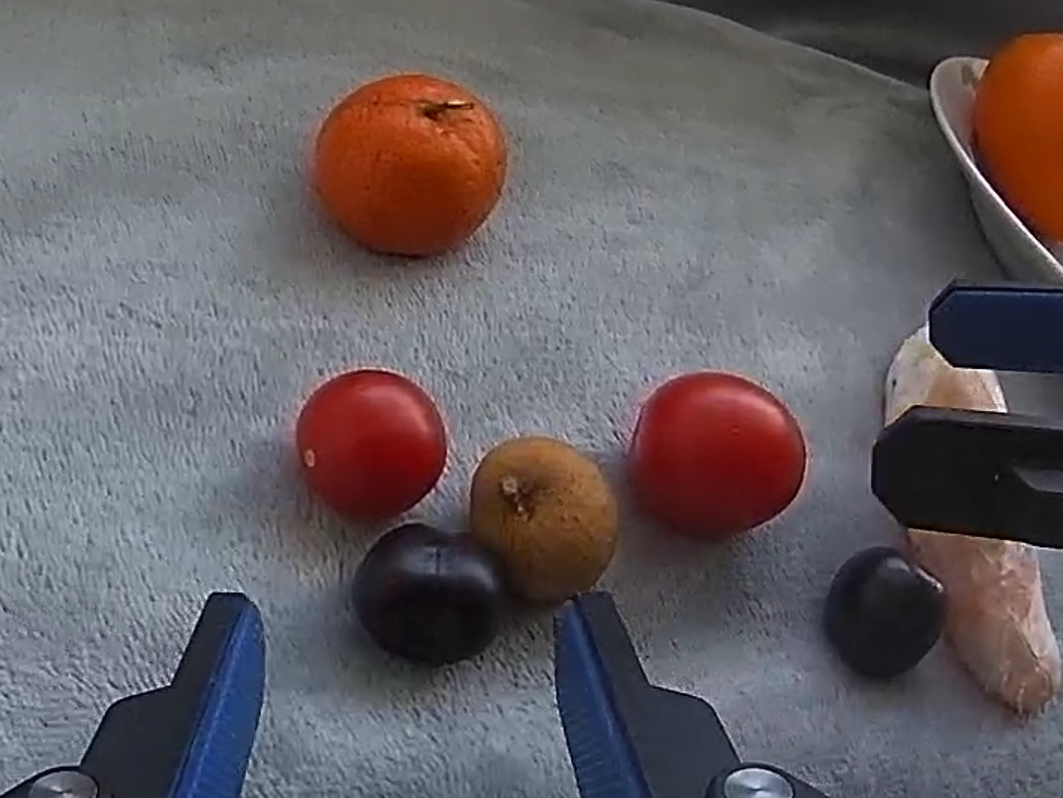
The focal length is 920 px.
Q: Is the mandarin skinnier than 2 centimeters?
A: No.
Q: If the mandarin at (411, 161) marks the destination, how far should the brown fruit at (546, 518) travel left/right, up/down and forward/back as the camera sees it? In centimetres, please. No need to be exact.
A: 2 centimeters to the left, 7 centimeters up and 4 centimeters forward.
